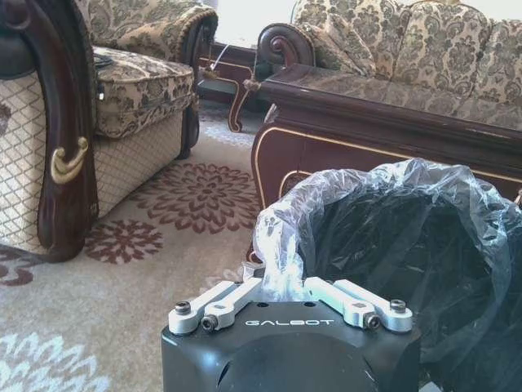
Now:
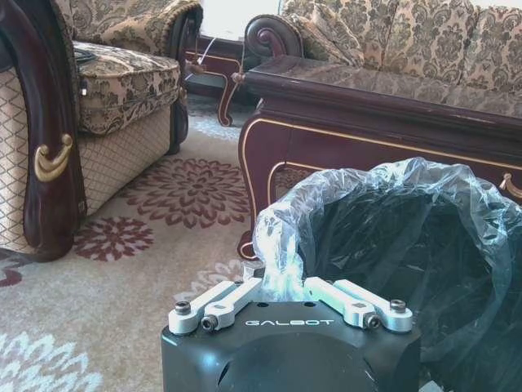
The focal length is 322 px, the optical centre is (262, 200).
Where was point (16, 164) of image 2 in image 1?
[33, 166]
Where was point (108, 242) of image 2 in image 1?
[118, 245]
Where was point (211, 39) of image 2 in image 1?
[224, 46]
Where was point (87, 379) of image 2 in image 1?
[95, 382]
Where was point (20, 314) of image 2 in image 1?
[31, 314]
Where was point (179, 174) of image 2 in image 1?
[189, 179]
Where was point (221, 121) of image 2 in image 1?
[231, 127]
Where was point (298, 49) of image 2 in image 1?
[310, 58]
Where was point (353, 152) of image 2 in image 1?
[366, 163]
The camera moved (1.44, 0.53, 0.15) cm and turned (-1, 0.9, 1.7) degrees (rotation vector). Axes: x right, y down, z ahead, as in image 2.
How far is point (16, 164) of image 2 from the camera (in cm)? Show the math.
In image 1: (33, 166)
Lens distortion: small
Corrected for the turn = (33, 166) rotated by (1, -0.9, -1.7) degrees = (24, 167)
Shift in x = 24 - 16 = 8 px, too small to triangulate
Depth ≈ 64.4 cm
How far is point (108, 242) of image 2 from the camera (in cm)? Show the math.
In image 1: (118, 245)
Lens distortion: small
Corrected for the turn = (118, 245) rotated by (1, -0.9, -1.7) degrees = (114, 244)
Shift in x = 114 - 108 = 6 px, too small to triangulate
Depth ≈ 88.2 cm
